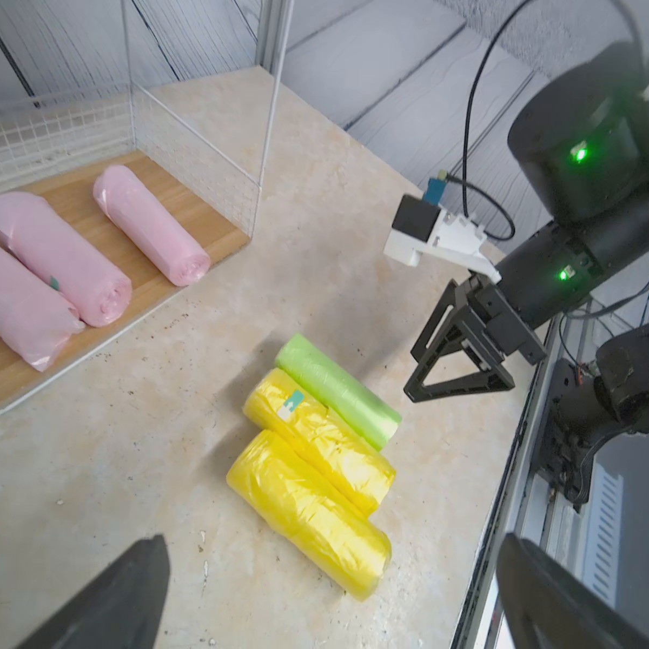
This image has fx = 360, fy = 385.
Need to know how long the yellow roll at <283, 409> is before moving on. Report lengths in centimetres. Leave out the unit. Answer: 13.3
